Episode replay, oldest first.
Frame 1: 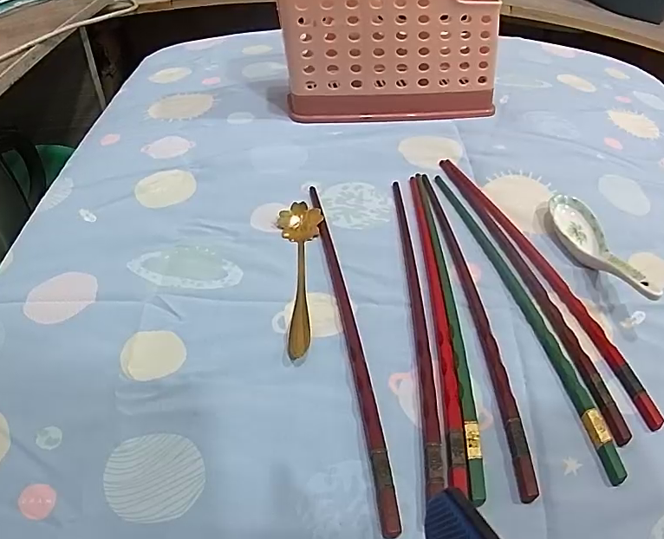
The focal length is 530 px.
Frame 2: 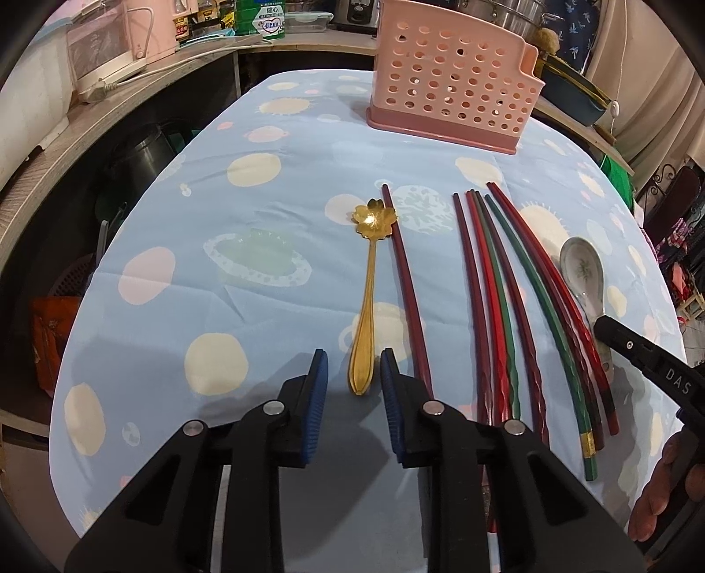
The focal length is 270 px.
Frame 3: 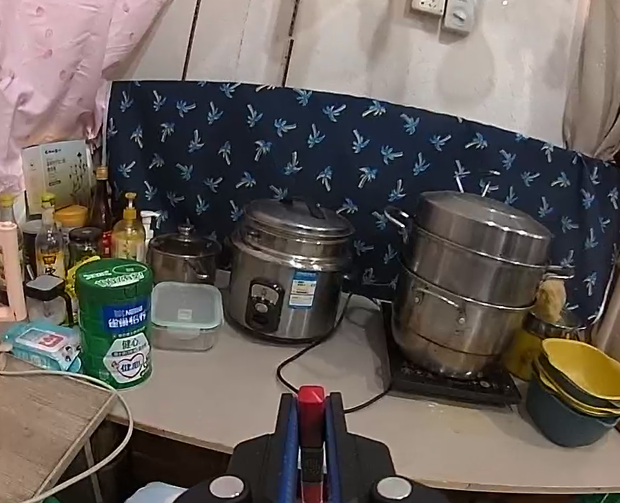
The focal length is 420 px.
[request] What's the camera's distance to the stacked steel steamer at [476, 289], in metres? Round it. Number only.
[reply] 0.69
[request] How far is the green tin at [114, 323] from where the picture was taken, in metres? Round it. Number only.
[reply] 0.58
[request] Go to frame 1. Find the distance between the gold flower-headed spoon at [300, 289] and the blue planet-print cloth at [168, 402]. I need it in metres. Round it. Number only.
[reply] 0.10
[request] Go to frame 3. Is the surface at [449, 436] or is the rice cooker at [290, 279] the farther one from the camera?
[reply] rice cooker at [290, 279]
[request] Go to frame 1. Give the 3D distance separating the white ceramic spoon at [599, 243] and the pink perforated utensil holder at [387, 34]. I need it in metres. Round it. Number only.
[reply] 0.22
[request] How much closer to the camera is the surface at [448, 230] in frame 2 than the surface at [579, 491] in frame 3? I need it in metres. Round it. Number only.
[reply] 0.36
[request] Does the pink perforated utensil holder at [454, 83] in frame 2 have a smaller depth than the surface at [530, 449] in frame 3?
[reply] yes
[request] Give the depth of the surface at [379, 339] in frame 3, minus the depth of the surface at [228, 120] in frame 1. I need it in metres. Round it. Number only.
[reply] 0.51
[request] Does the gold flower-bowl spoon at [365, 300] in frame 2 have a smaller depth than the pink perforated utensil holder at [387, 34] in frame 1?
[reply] yes
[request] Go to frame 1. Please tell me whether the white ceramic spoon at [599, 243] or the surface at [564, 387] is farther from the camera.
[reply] white ceramic spoon at [599, 243]
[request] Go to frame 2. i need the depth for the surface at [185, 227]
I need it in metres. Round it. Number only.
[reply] 0.16
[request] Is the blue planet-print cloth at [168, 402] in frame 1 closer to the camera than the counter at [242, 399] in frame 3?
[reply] yes
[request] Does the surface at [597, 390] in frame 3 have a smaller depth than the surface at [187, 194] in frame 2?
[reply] no
